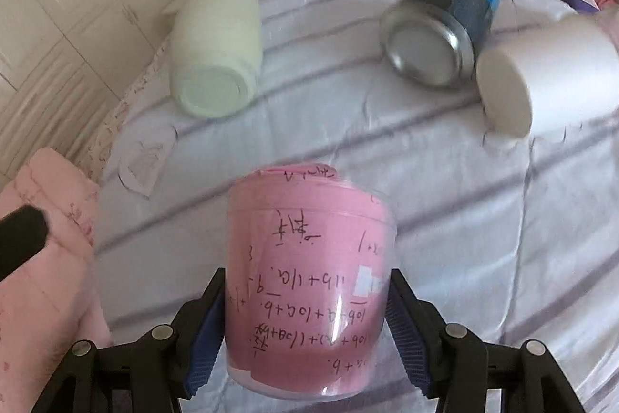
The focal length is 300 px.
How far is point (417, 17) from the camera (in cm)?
13.2
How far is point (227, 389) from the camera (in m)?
0.116
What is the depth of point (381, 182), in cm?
14.8
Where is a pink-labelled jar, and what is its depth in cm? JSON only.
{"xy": [311, 245], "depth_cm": 8.0}
